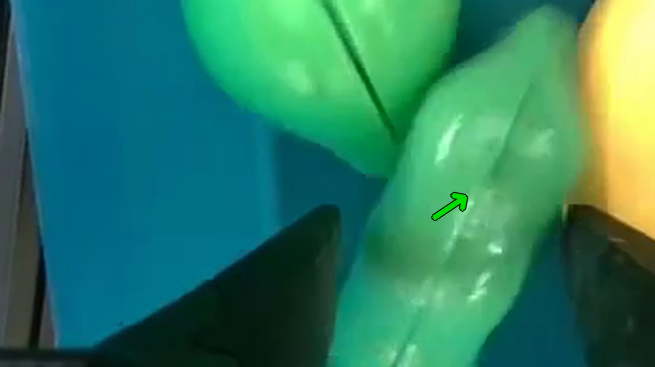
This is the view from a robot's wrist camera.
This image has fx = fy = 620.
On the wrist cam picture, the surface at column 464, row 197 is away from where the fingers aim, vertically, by 0.4 inches up.
